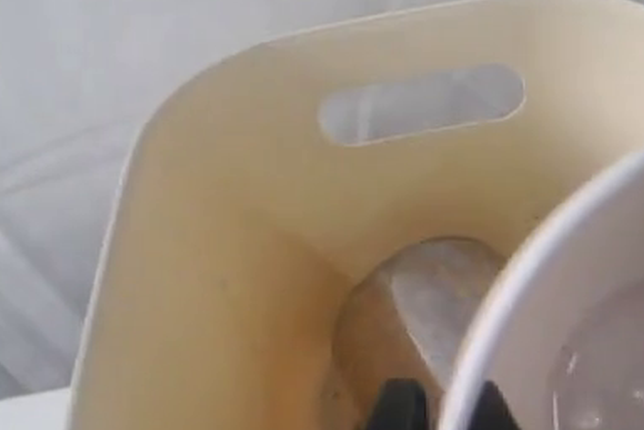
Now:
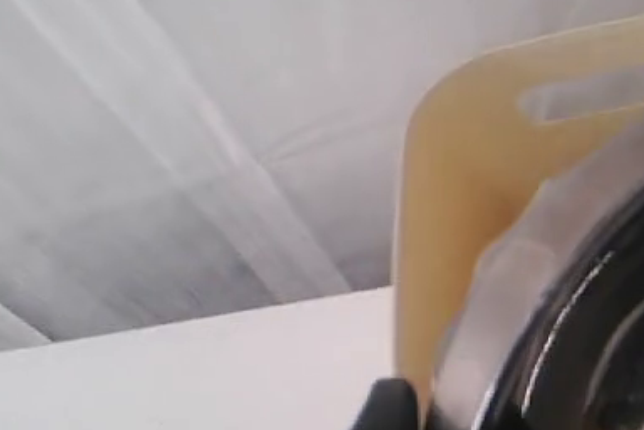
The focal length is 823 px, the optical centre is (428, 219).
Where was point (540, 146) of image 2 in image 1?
[356, 179]
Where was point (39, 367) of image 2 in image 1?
out of view
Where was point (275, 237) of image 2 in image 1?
[11, 305]
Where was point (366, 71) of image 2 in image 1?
[116, 73]
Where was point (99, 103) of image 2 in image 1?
out of view
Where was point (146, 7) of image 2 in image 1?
out of view
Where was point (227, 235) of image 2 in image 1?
out of view
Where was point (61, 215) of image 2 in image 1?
out of view
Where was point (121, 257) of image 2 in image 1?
out of view
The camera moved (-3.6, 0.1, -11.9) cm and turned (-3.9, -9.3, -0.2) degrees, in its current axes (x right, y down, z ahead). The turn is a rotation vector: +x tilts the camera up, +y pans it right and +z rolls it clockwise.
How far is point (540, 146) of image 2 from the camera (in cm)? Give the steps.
In image 1: (356, 179)
Lens distortion: small
Corrected for the turn = (356, 179) rotated by (3.9, 9.3, 0.2) degrees = (490, 122)
Shift in x = 490 - 540 = -50 px
Pixels from centre = 490 - 428 = 62 px
Depth = (focal length × move right - pixels from centre × move ahead) / shift = (823 × (-3.6) - 62 × (-11.9)) / (-50) = (-2962.8 - (-737.8)) / (-50) = -2225 / (-50) = 44.5 cm
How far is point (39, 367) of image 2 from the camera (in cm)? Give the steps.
In image 1: out of view, so can't triangulate
Estimated depth ≈ 55.2 cm
